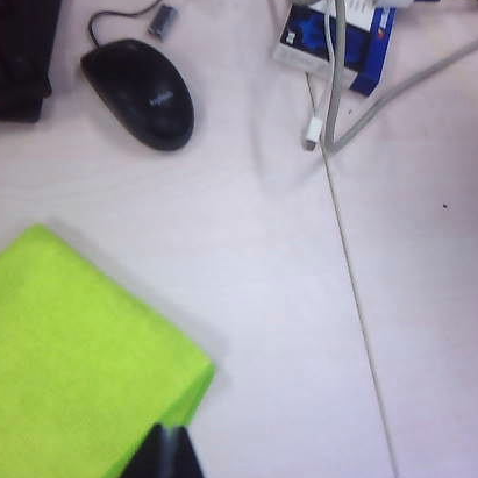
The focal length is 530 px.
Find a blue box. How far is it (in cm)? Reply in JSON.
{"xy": [373, 55], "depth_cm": 47.7}
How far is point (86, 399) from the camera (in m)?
0.32
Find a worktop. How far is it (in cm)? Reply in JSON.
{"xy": [466, 326], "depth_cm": 40.7}
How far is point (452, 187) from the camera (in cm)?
45.9
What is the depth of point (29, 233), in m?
0.35
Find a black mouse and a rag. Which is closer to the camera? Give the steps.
Black mouse: at (138, 93), depth: about 39.9 cm
Rag: at (30, 377), depth: about 32.2 cm
Compare the depths: 32.2 < 39.9
Answer: rag
